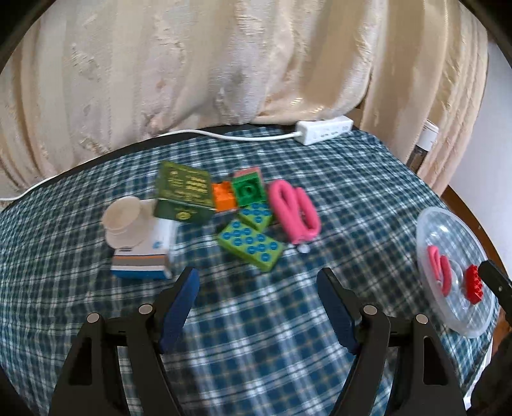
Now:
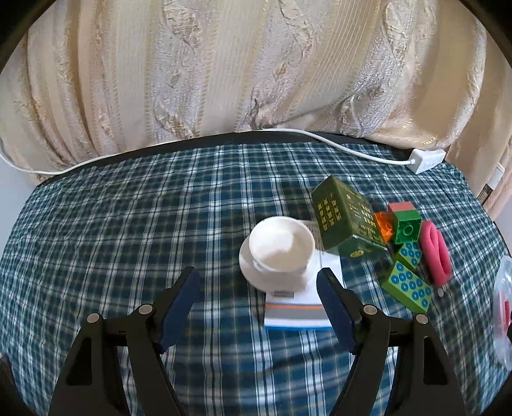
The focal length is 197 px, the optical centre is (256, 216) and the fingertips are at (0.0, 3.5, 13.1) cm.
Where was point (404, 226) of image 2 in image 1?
[241, 188]
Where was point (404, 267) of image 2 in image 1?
[241, 224]
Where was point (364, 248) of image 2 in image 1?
[183, 210]
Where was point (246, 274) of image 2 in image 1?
[108, 240]
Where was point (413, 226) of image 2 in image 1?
[254, 186]
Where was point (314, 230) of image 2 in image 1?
[155, 203]
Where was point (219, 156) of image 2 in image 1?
[120, 164]
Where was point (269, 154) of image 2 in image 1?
[156, 155]
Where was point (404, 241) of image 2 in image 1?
[250, 202]
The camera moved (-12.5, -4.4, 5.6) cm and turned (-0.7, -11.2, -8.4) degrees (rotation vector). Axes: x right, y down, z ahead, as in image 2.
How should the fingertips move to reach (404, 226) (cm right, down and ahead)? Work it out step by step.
Same point in image 1: (241, 188)
Lens distortion: too large to triangulate
Estimated depth ≈ 16.7 cm
Right of the camera ≈ 15.8 cm
Down from the camera ≈ 1.1 cm
From the fingertips = (right, down, depth) - fingertips = (15.8, 1.1, 16.7) - (0.0, 3.5, 13.1) = (15.8, -2.4, 3.6) cm
Is that point where the fingertips would close? no
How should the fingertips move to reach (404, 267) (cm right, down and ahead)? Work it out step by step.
Same point in image 1: (241, 224)
Lens distortion: too large to triangulate
Estimated depth ≈ 15.4 cm
Right of the camera ≈ 15.0 cm
Down from the camera ≈ 5.2 cm
From the fingertips = (right, down, depth) - fingertips = (15.0, 5.2, 15.4) - (0.0, 3.5, 13.1) = (15.0, 1.7, 2.3) cm
Is that point where the fingertips would close? no
